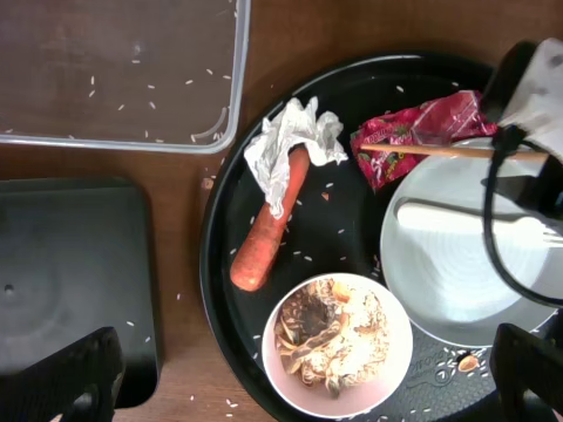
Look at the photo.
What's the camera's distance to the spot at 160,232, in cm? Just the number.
34.5

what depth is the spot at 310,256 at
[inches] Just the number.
13.4

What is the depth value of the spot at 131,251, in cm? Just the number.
34.3

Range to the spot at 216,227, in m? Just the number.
0.327

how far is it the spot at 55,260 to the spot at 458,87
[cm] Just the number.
38.5

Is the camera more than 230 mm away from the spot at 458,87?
Yes.

